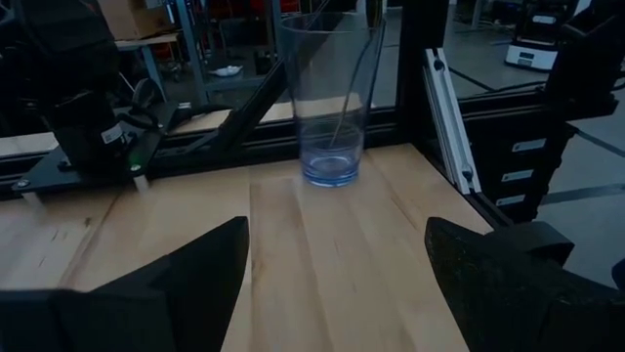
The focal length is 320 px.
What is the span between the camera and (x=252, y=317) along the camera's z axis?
20.3 centimetres

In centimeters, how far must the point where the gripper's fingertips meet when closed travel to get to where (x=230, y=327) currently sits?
13.1

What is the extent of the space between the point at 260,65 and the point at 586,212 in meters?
2.230

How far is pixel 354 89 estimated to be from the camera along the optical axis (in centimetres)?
27.9

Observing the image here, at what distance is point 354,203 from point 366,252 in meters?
0.062

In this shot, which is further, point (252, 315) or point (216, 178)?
point (216, 178)

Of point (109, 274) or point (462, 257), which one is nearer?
point (462, 257)

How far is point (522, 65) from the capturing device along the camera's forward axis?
3.172 meters

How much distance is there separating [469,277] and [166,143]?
1.222ft

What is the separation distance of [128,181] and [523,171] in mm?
499

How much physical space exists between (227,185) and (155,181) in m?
0.084

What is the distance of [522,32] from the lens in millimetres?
3288

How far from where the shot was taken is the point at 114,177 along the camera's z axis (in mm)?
317

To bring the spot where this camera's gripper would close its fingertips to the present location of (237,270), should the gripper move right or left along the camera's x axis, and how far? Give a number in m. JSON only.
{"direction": "left", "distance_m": 0.033}

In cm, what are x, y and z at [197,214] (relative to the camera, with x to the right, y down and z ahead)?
(-10.9, 3.4, 29.6)

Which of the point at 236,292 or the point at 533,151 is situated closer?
the point at 236,292

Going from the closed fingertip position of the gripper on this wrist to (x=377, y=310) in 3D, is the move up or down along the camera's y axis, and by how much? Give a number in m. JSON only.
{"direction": "down", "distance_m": 0.065}

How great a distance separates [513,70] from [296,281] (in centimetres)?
361.8

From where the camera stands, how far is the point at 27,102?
0.917 ft

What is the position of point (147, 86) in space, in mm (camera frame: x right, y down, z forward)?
(-240, -133, 452)

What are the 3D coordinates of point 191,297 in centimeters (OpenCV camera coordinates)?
(-2.6, 2.5, 6.7)

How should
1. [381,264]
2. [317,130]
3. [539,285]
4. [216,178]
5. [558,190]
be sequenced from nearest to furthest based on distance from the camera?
1. [539,285]
2. [381,264]
3. [317,130]
4. [216,178]
5. [558,190]

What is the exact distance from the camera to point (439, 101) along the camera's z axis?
32.2 centimetres

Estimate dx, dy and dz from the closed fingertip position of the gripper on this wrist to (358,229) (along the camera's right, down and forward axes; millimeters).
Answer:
(27, 23, 157)

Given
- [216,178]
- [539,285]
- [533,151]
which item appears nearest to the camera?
[539,285]

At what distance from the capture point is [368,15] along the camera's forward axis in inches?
10.92

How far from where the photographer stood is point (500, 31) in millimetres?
4288
